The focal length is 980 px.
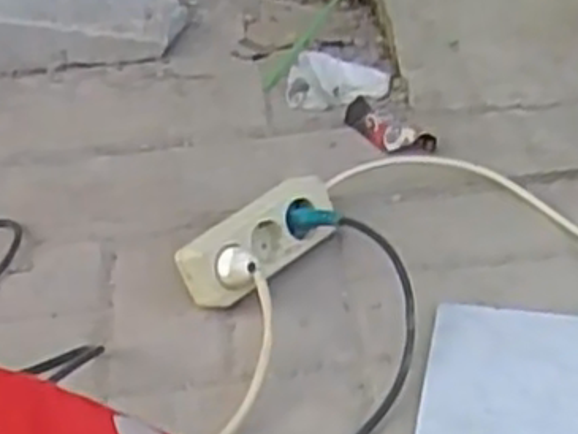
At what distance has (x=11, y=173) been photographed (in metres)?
1.089

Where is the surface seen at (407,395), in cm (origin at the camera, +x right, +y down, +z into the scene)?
(9.3, 14.0, 76.3)

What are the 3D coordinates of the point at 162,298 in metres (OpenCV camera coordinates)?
(-0.116, 0.075, 0.893)

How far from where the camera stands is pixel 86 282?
92.2cm

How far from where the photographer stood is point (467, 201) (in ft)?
3.216

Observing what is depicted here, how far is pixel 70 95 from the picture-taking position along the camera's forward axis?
120.9cm

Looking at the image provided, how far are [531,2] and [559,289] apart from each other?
1.562 ft

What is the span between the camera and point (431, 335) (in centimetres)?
80.1

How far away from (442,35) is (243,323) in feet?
1.679

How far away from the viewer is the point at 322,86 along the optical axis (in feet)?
3.759

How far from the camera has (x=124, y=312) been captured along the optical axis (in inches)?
34.71

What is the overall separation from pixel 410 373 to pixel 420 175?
0.926 ft

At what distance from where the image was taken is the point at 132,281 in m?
0.916

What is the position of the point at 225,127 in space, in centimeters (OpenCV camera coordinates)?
(-7.1, -9.8, 111.7)

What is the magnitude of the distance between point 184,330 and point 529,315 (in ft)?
0.977

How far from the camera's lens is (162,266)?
3.036 feet
